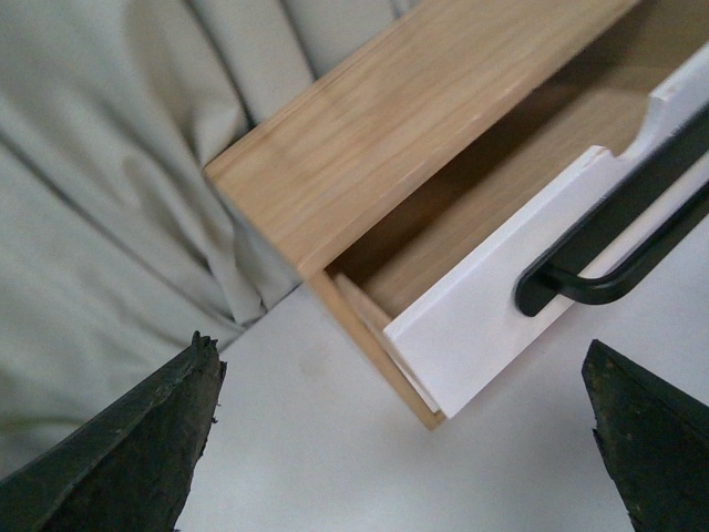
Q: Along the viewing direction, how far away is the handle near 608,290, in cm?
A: 21.0
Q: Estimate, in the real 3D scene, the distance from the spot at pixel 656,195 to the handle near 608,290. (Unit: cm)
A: 7.6
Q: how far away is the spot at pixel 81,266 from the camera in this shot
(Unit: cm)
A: 45.5
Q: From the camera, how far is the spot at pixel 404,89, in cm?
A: 35.5
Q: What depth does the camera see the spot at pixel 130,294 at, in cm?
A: 49.4
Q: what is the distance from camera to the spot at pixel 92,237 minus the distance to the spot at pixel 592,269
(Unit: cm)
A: 18.5
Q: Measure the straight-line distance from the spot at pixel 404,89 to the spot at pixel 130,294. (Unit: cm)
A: 36.6
